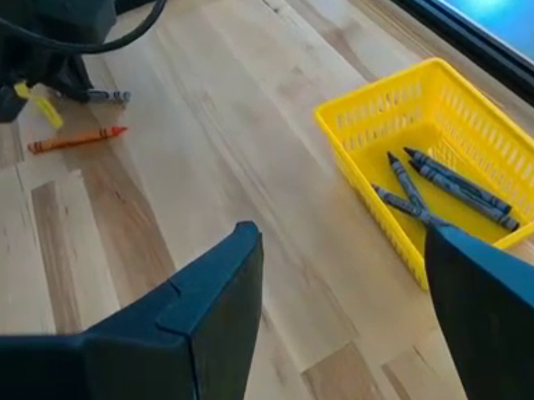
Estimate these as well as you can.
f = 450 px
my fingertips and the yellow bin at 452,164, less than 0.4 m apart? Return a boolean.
True
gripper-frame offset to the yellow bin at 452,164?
Right by 0.103 m, down by 0.069 m, forward by 0.235 m
